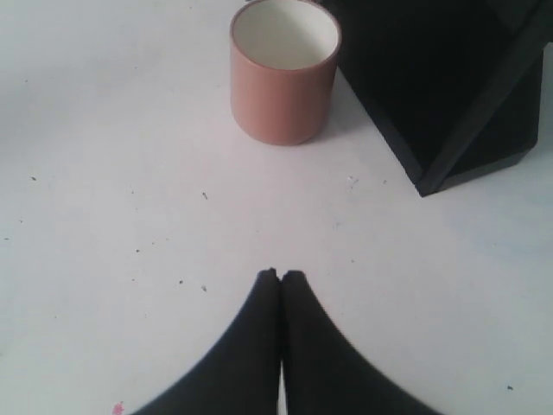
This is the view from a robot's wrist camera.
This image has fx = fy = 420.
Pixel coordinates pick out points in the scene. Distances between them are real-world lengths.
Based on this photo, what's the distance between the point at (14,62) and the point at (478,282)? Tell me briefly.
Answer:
approx 0.437 m
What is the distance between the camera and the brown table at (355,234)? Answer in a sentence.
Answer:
I can't spot any brown table.
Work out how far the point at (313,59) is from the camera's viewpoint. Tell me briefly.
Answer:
Depth: 0.350 m.
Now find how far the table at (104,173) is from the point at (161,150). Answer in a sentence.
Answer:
It comes to 0.048 m.
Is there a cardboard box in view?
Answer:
No.
